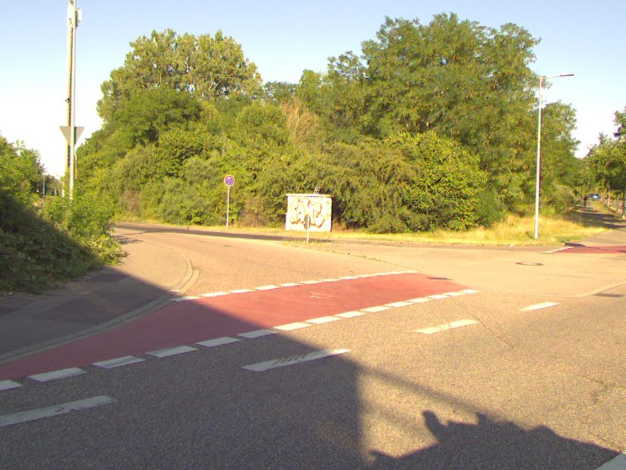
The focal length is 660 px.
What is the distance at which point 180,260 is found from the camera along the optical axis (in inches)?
627

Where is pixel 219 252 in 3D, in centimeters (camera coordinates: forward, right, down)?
(1923, -280, 50)

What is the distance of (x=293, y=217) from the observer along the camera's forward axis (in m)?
38.1

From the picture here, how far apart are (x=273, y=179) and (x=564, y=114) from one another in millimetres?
19205

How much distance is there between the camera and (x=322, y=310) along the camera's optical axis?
32.3ft

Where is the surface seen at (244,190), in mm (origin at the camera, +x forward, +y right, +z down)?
(41360, -4359, -2745)

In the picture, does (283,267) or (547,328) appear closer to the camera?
(547,328)

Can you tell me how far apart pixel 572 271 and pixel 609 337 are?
9473mm

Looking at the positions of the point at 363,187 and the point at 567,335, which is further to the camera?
the point at 363,187

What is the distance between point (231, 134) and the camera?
50.9m

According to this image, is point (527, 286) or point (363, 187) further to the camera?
point (363, 187)

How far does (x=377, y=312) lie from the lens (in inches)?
390

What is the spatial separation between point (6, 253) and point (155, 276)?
3.36 meters

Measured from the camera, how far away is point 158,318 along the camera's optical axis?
350 inches

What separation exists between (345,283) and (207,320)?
4828 mm

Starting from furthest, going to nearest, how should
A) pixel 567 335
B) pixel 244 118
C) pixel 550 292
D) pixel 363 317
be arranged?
pixel 244 118 > pixel 550 292 > pixel 363 317 > pixel 567 335

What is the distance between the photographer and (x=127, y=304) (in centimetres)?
977

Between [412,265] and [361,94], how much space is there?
33.5 metres

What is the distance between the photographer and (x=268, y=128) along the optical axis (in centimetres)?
4512

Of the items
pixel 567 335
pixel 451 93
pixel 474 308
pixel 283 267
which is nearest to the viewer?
pixel 567 335

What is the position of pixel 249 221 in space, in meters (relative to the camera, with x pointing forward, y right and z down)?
(40.54, -4.01, -0.83)

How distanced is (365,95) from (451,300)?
40.4 meters

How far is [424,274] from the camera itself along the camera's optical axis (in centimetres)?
1578
